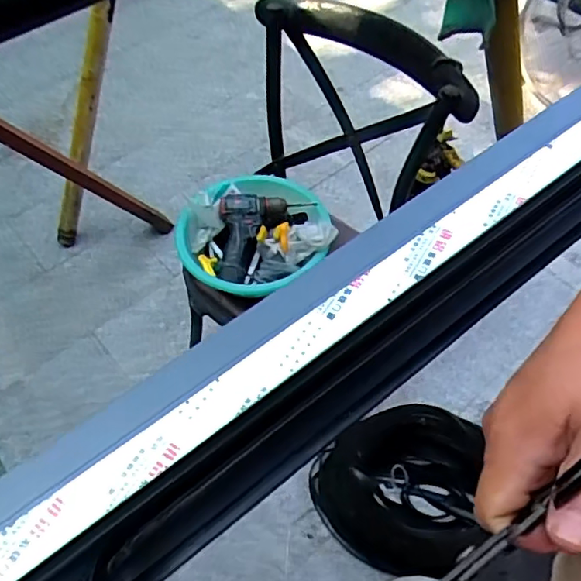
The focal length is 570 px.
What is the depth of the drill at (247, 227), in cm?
119.2
